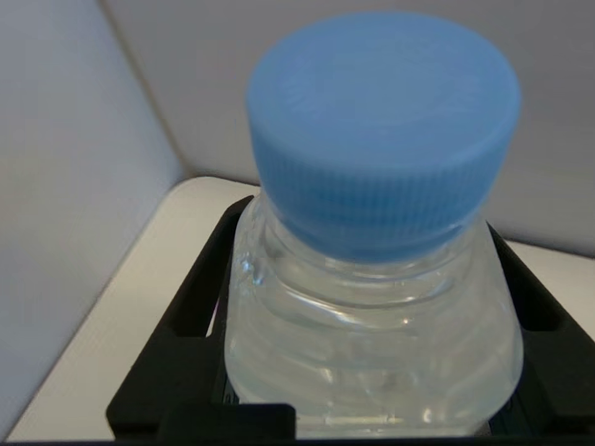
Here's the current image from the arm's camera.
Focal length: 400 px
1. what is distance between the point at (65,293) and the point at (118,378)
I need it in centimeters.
6.1 cm
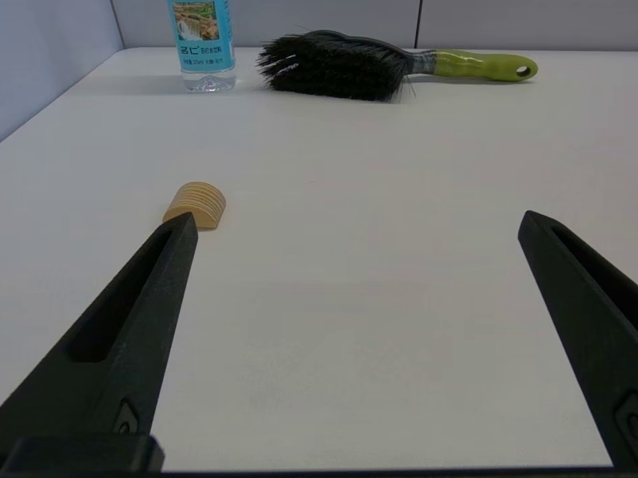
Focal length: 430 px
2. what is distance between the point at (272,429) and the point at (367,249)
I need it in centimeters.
12.5 cm
